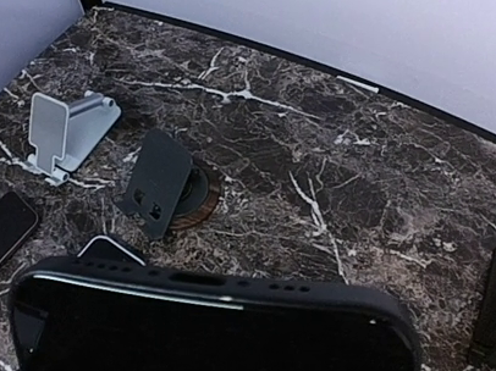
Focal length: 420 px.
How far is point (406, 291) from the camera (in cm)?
37.1
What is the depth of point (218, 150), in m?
0.49
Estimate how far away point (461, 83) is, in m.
0.46
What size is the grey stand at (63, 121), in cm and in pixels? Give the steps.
Real size: about 11.9 cm
Edge pixels: (30, 164), (88, 91)
Size in pixels = sqrt((88 - 30)^2 + (164 - 91)^2) = 93 px
